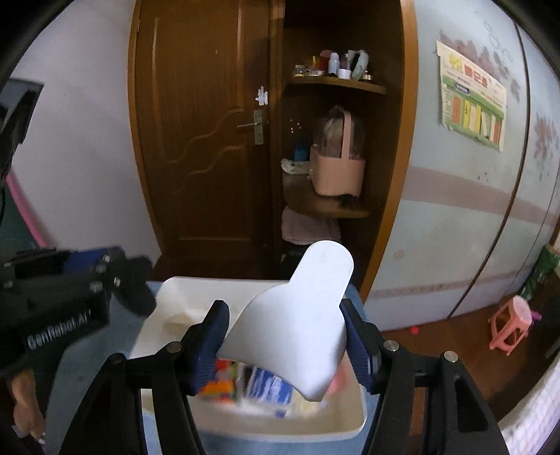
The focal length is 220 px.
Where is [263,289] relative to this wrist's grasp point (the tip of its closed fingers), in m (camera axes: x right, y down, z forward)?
(-0.034, 0.035, 0.226)

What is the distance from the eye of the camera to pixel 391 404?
0.045m

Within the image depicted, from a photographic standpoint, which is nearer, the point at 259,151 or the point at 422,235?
the point at 422,235

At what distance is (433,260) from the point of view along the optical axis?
746 mm

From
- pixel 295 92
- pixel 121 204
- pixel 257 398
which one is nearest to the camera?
pixel 257 398

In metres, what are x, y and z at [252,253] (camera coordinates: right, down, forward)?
(-0.210, 0.050, 1.458)

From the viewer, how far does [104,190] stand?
784mm

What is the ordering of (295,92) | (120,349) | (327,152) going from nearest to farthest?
1. (120,349)
2. (327,152)
3. (295,92)

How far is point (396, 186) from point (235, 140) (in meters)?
0.847

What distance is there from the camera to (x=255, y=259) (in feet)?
4.885

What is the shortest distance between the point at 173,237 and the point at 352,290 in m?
1.336

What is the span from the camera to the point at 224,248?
1.432 metres

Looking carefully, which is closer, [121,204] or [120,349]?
[120,349]

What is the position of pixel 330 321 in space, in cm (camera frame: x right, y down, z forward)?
(2.3, 3.7, 10.1)

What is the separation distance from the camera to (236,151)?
41.73 inches

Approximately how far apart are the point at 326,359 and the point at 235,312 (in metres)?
0.326

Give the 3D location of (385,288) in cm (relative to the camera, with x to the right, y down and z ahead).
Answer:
(42.7, 17.4, 82.6)

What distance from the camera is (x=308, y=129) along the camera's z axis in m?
0.991

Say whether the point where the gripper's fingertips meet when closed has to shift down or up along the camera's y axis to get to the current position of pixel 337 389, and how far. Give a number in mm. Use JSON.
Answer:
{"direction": "down", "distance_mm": 167}

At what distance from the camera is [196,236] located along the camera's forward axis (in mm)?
1383

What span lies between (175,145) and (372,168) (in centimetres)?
103.0

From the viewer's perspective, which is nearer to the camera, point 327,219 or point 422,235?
point 422,235

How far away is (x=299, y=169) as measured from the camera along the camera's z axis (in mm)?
950

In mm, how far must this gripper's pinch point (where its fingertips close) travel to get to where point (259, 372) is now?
174

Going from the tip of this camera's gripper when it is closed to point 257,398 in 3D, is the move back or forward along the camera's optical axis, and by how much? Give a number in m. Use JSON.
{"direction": "forward", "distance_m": 0.087}

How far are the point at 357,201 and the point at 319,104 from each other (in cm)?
58.6

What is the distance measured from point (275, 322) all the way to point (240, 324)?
0.017 metres
